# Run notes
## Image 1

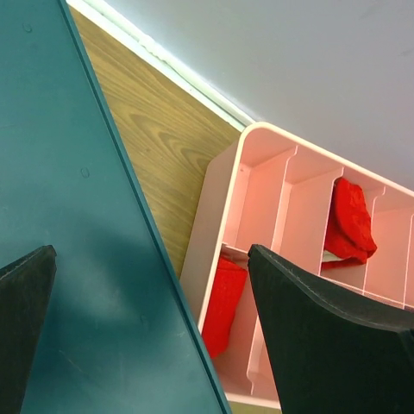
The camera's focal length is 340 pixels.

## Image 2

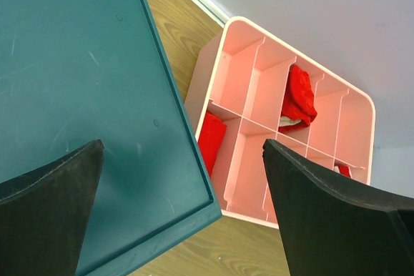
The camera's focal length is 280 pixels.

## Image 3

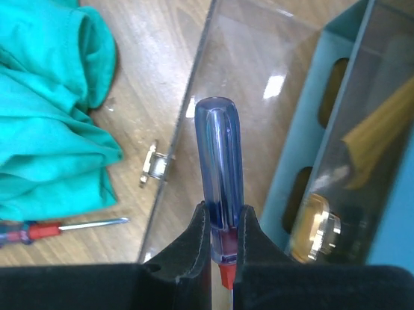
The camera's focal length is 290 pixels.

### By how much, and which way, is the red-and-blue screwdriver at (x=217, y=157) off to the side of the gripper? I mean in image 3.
0.4 centimetres to the left.

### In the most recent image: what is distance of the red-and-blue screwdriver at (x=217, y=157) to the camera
12.3 centimetres.

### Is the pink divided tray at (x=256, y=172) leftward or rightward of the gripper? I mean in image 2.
Right.

